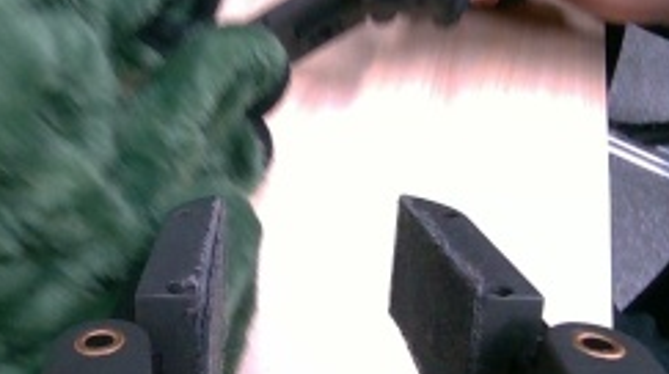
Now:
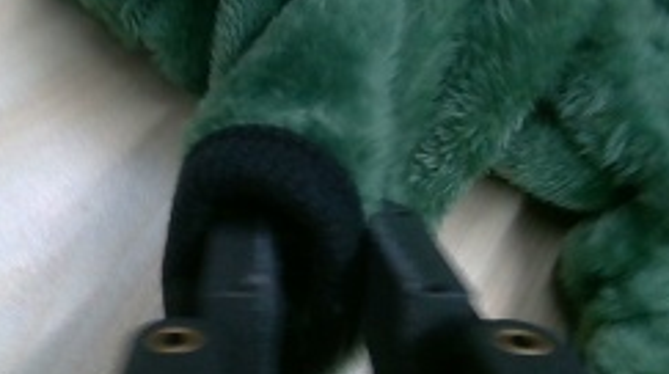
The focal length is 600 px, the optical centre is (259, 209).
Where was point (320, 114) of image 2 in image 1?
out of view
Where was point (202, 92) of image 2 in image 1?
out of view
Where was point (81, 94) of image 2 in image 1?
out of view
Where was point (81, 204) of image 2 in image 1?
out of view
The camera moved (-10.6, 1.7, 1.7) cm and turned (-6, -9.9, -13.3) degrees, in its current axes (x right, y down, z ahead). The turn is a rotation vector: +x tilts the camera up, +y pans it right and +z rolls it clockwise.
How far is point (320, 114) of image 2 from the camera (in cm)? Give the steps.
Same point in image 1: out of view, so can't triangulate
Depth by eye ≈ 9.0 cm
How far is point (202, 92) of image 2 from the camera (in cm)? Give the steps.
Same point in image 1: out of view, so can't triangulate
Depth by eye ≈ 13.1 cm
